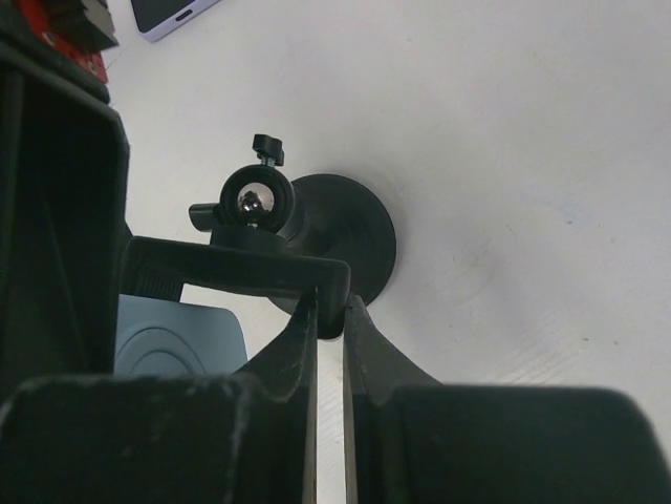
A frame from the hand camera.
<question>Compute the depth of the spot at pixel x=609, y=104 in camera coordinates. (Unit: meters) Round it.</question>
<answer>The camera is 0.27 m from the spot at pixel x=609, y=104.</answer>
<question>What distance is the spot at pixel x=495, y=75 from the camera at? (Unit: meters) Round it.</question>
<answer>Roughly 0.30 m.</answer>
<question>What's the depth to the spot at pixel x=459, y=373? (Unit: meters) Round it.</question>
<answer>0.29 m, roughly.</answer>
